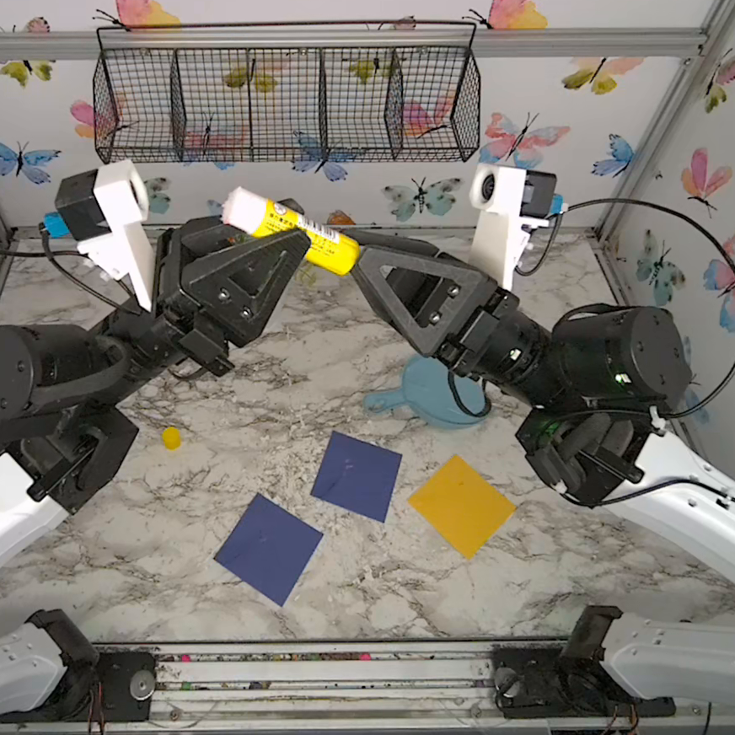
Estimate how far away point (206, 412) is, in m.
0.994
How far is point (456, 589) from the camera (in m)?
0.833
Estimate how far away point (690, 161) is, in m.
1.030
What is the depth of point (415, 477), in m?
0.925
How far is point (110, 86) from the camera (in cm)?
98.9
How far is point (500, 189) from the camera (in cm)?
42.2
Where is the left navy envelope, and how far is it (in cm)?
(269, 546), 86.8 cm
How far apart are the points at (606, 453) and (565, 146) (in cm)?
80.8
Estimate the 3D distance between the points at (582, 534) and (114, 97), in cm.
94.3
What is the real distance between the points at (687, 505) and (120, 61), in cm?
88.1
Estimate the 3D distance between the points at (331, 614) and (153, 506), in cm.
28.0
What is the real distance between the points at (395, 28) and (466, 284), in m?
0.690
